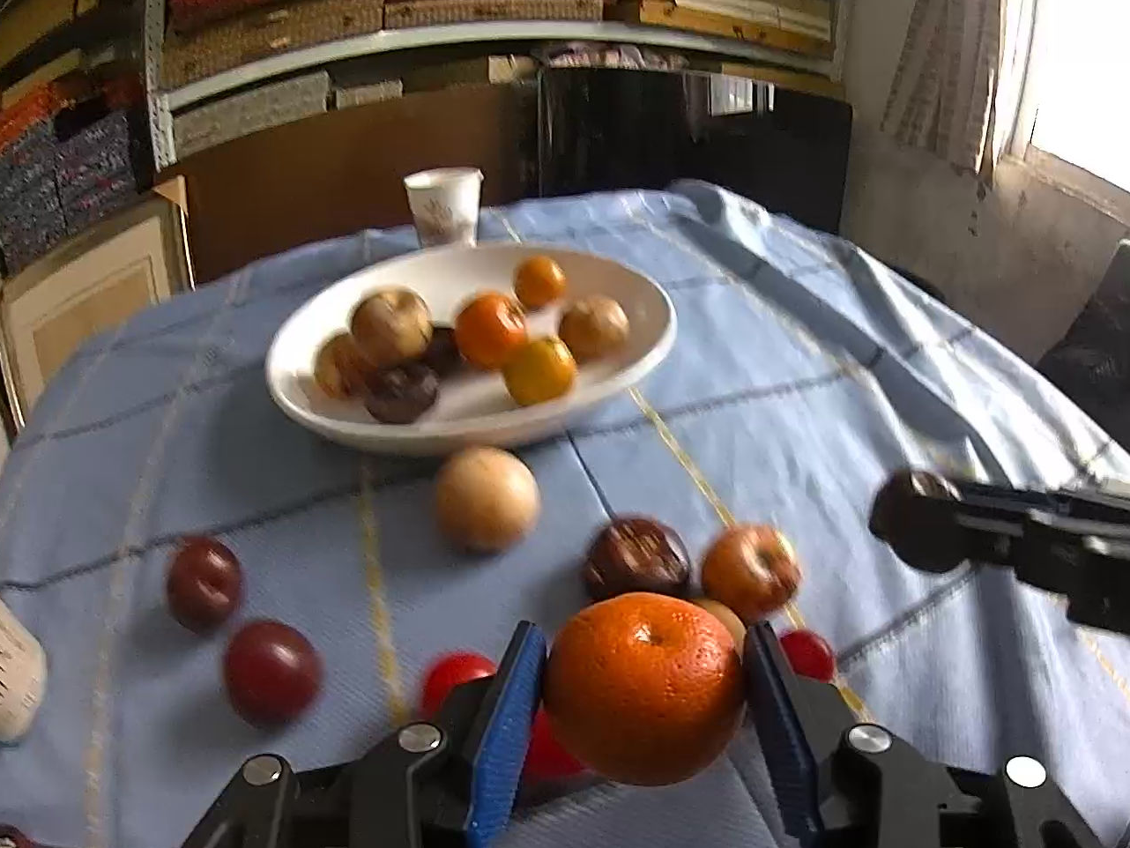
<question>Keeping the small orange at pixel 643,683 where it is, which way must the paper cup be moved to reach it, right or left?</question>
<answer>right</answer>
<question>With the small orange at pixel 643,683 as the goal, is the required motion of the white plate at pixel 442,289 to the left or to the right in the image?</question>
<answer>right</answer>
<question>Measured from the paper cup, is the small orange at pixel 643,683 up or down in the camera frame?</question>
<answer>down</answer>
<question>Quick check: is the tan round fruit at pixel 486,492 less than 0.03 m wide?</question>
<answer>no</answer>
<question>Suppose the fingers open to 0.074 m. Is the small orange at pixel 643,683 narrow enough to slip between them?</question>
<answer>yes</answer>
